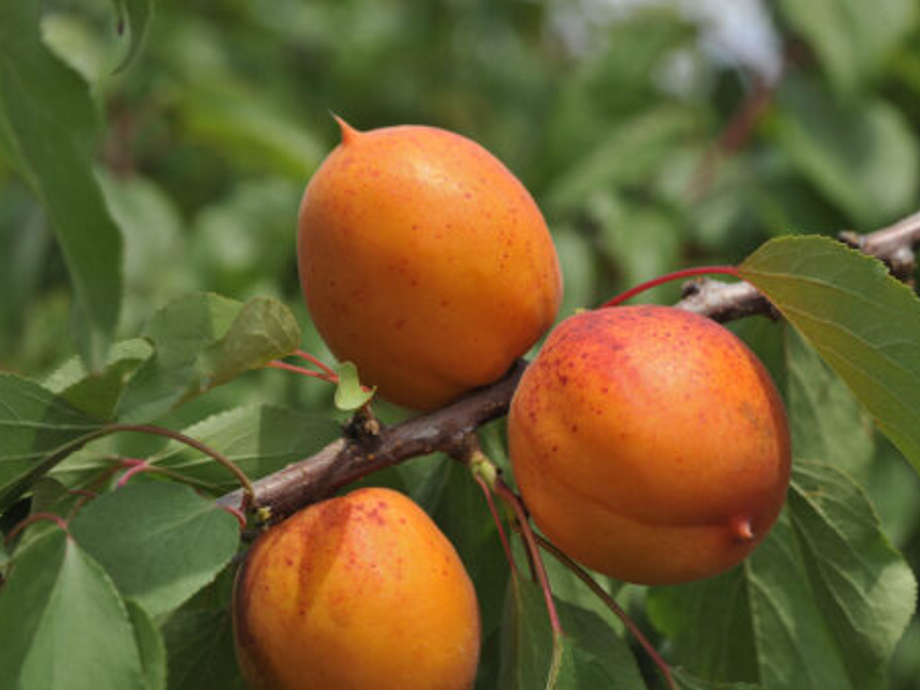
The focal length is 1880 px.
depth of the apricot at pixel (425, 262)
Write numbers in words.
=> Fourteen inches.
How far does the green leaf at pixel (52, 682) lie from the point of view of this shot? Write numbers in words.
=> Eleven inches.
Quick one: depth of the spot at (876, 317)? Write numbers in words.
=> Thirteen inches.
